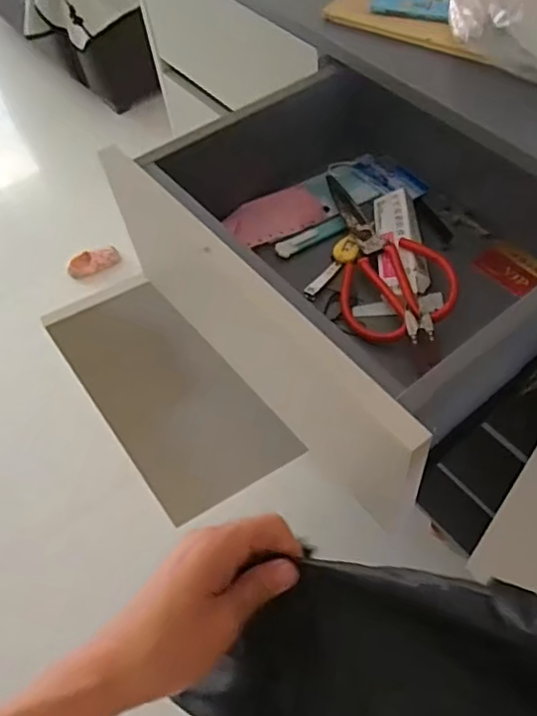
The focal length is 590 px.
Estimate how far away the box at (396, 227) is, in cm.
59.6
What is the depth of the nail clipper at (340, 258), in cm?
59.5
